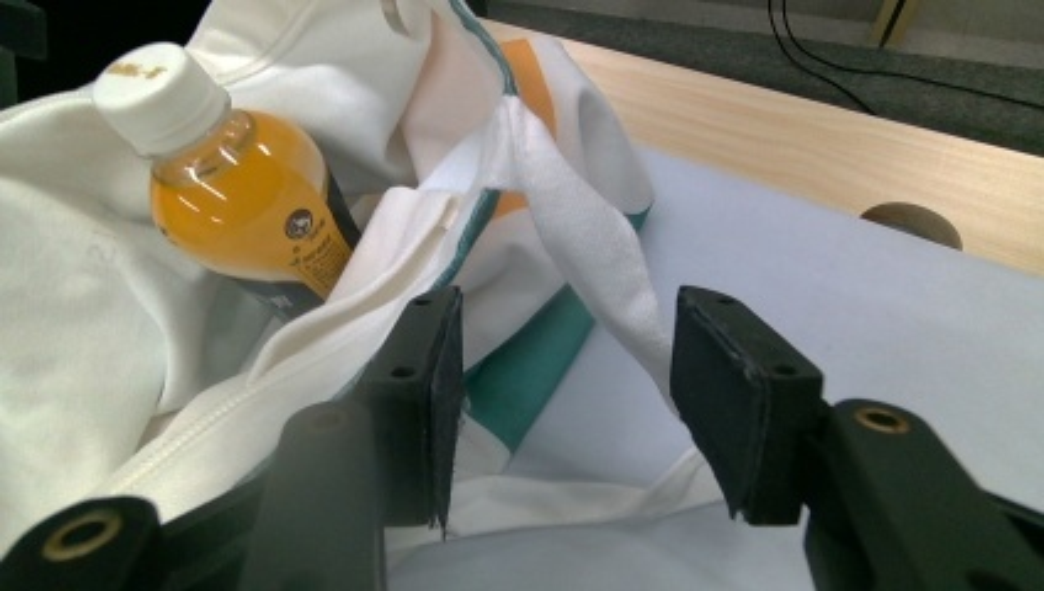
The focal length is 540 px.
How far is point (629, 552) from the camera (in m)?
0.215
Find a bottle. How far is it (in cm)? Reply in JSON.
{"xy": [247, 203], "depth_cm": 17.0}
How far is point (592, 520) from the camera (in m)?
0.223
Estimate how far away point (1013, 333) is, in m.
0.232
